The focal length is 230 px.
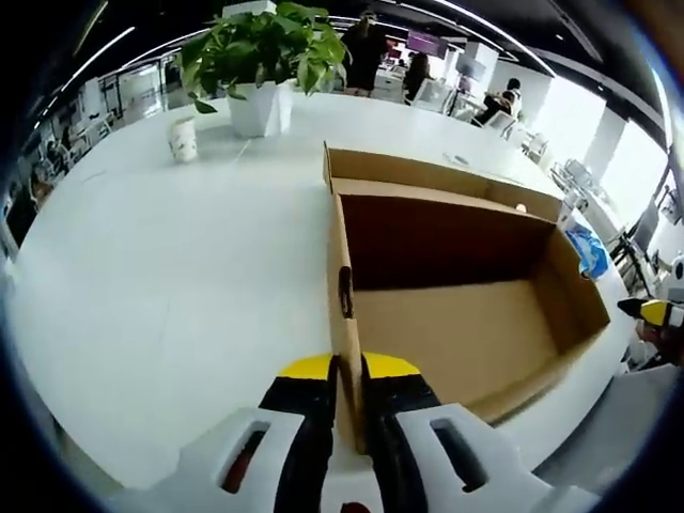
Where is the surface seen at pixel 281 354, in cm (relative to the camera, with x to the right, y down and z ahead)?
(-5.5, 8.0, 16.2)

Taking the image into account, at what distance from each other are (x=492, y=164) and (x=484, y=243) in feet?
1.68

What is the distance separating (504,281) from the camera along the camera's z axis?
235mm

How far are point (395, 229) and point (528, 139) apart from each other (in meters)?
4.93

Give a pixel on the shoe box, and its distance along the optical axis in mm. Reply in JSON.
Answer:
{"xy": [460, 310], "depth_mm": 203}

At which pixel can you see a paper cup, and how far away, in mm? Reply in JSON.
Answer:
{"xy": [184, 139], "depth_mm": 294}

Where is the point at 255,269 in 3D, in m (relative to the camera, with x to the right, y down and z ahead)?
(-0.094, 0.016, 0.209)

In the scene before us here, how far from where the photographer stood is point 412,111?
2.544 ft

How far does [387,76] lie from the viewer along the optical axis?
86.61 inches

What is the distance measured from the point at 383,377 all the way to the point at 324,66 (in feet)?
1.75

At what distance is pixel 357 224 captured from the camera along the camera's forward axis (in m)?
0.17

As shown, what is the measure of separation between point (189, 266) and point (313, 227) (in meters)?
0.15

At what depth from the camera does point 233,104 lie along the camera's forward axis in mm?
336

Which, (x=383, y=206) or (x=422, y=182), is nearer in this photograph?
(x=383, y=206)

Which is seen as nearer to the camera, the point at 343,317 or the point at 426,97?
the point at 343,317

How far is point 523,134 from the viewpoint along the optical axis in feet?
9.09

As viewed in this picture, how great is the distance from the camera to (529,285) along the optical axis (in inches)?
9.31

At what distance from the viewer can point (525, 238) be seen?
0.674 feet

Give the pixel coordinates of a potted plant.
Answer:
[262, 59]
